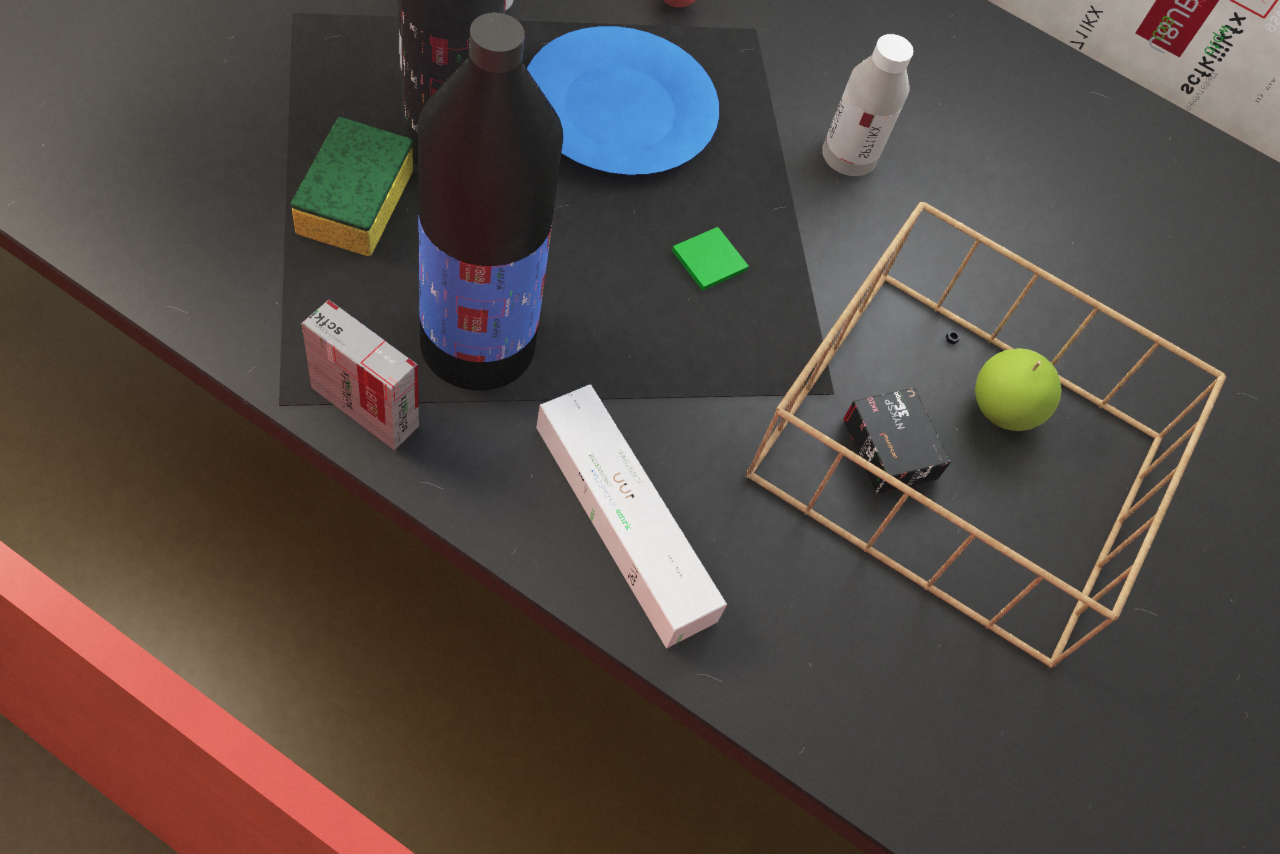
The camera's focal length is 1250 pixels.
<question>whats closer to the camera the box located at [362, 374] or the bottle located at [869, 108]
Reply in plain English.</question>
<answer>Of the two, the box located at [362, 374] and the bottle located at [869, 108], the one nearest the camera is the box.</answer>
<question>Distance of the spot at pixel [911, 70] relative to the sponge located at [353, 186]? Reply in plain English.</question>
<answer>Between the sponge located at [353, 186] and the spot at pixel [911, 70], the distance is 0.544 metres.</answer>
<question>So how far is the bottle located at [869, 108] from the box located at [362, 374]? Reply in plain English.</question>
<answer>Taking depth into account, the bottle located at [869, 108] and the box located at [362, 374] are 0.479 metres apart.</answer>
<question>Find the real distance, not the image one, between the spot at pixel [464, 24] and the spot at pixel [571, 665]. Reply in plain English.</question>
<answer>The direct distance between the spot at pixel [464, 24] and the spot at pixel [571, 665] works out to 0.954 metres.</answer>
